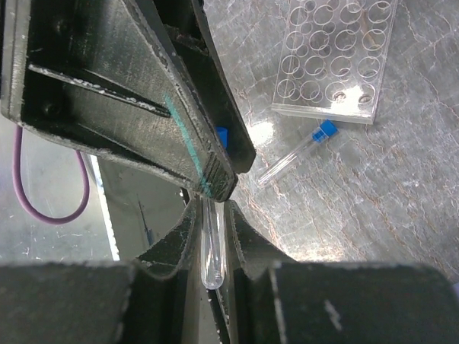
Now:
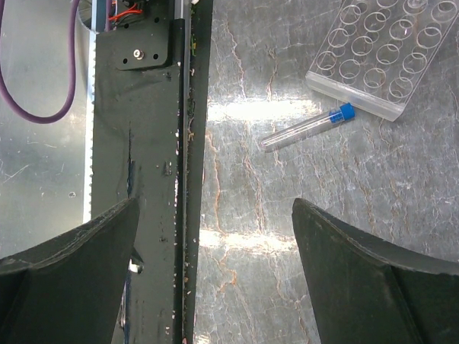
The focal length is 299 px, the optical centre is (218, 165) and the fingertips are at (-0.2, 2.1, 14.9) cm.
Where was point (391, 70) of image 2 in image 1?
[350, 79]
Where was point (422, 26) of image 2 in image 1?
[364, 30]
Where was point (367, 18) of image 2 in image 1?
[311, 39]
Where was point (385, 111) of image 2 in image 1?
[358, 119]
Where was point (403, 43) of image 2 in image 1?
[352, 51]
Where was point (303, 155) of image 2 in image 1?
[302, 181]
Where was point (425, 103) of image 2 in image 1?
[403, 96]
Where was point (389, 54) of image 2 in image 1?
[343, 65]
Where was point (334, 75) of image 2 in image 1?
[298, 100]
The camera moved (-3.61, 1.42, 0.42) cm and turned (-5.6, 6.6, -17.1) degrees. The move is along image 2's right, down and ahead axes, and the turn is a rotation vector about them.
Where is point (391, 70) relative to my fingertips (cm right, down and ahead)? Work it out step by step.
Match in image 1: (350, 79)
Lens distortion: small
Without the rotation = (350, 79) rotated by (5.6, -6.6, 17.1) degrees = (337, 89)
Parallax in x = 337 - 391 = -54 px
Pixels from centre = 337 - 218 = 119 px
Depth = (focal length × move right - pixels from centre × move ahead) / parallax = (299 × (-3.61) - 119 × 0.42) / (-54) = (-1079.39 - 49.98) / (-54) = -1129.37 / (-54) = 20.9 cm
Right of the camera ≈ 12.3 cm
Down from the camera ≈ -6.8 cm
From the fingertips = (right, down, depth) - fingertips = (12.3, -6.8, 20.9) - (-0.2, 2.1, 14.9) = (12.5, -8.9, 6.0) cm
If I closed now, would that point be between the fingertips? no
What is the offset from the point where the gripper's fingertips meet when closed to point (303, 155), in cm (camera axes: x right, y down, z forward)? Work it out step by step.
Match in image 1: (302, 181)
Lens distortion: small
Without the rotation = (302, 181) rotated by (5.6, -6.6, 17.1) degrees = (262, 170)
Parallax in x = 262 - 303 = -41 px
Pixels from centre = 262 - 218 = 44 px
Depth = (focal length × move right - pixels from centre × move ahead) / parallax = (299 × (-3.61) - 44 × 0.42) / (-41) = (-1079.39 - 18.48) / (-41) = -1097.87 / (-41) = 26.8 cm
Right of the camera = (x - centre x) × depth / focal length = (303 - 218) × 26.8 / 299 = 7.6 cm
Down from the camera = (y - centre y) × depth / focal length = (155 - 165) × 26.8 / 299 = -0.9 cm
From the fingertips = (right, down, depth) - fingertips = (7.6, -0.9, 26.8) - (-0.2, 2.1, 14.9) = (7.8, -3.0, 11.9) cm
If I closed now, would that point be between the fingertips? no
